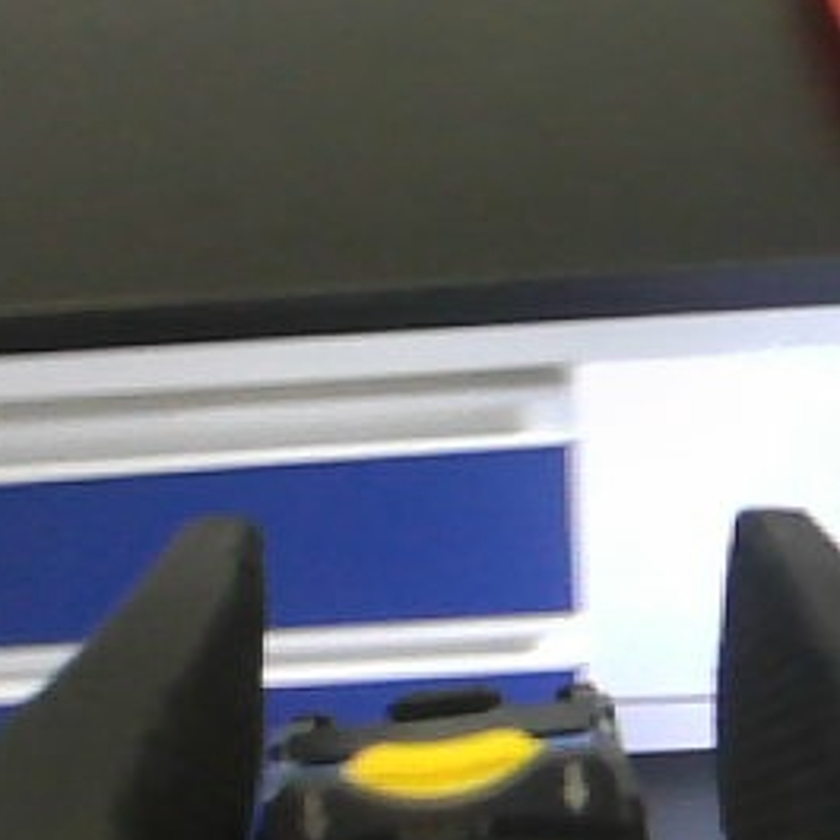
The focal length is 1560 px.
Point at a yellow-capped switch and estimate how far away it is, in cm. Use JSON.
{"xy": [458, 765], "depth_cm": 11.9}
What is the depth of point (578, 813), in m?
0.116
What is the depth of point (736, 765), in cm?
11.1
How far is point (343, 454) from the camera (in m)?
0.719
